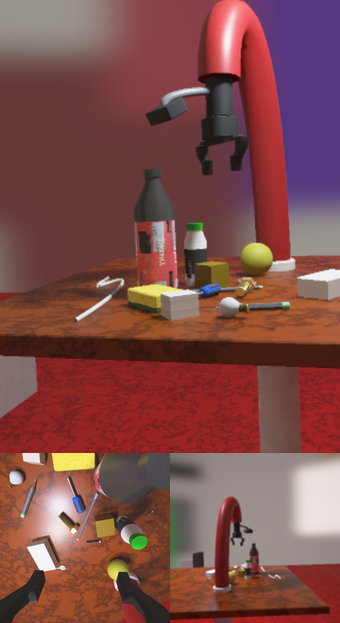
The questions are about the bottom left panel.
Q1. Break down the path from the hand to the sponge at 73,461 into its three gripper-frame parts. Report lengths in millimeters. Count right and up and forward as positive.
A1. -18, 128, 184

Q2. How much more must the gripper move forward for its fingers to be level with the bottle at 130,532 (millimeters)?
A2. 109

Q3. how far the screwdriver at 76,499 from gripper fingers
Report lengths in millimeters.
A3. 197

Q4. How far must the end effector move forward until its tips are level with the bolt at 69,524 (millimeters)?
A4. 189

